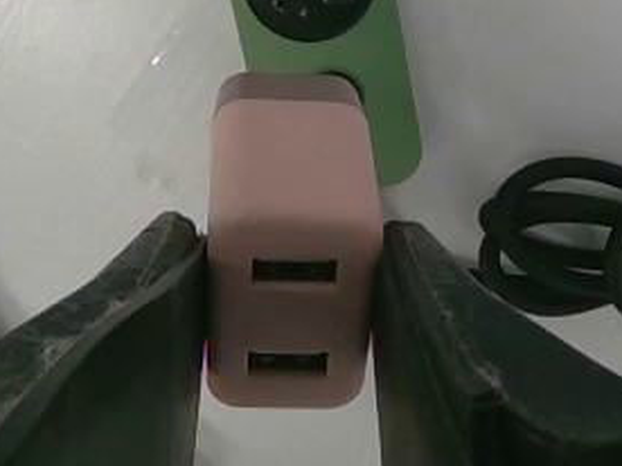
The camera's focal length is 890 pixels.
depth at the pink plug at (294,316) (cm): 13.1
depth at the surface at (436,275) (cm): 10.9
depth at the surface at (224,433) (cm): 33.5
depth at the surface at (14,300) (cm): 30.9
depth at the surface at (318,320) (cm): 13.1
